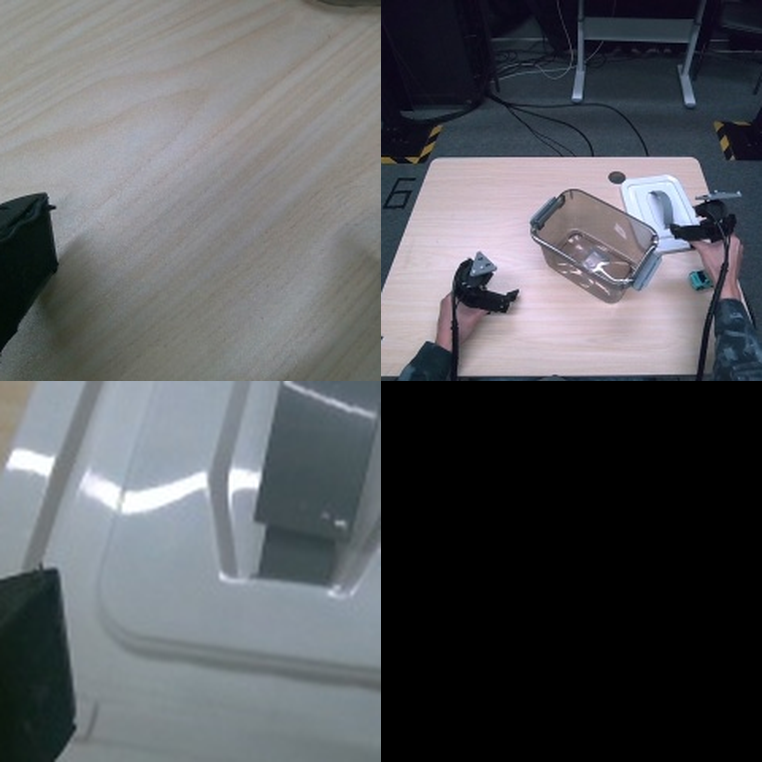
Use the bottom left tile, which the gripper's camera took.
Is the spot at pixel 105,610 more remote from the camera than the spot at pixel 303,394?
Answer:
Yep
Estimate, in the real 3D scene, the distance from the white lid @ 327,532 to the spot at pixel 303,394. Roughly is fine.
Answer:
About 33 millimeters
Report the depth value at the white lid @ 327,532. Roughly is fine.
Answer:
About 153 millimeters
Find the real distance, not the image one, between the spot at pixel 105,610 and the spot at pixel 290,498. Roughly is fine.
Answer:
About 56 millimeters
